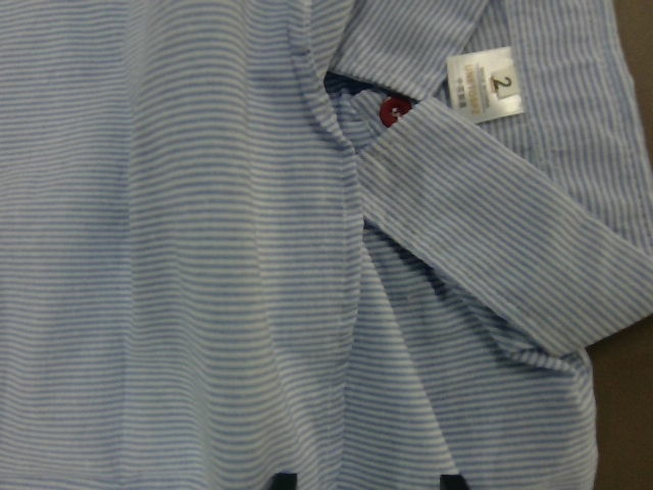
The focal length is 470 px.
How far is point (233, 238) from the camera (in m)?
0.144
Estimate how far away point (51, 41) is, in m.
0.192
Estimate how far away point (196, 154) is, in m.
0.147
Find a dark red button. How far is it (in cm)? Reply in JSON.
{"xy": [395, 106], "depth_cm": 17.3}
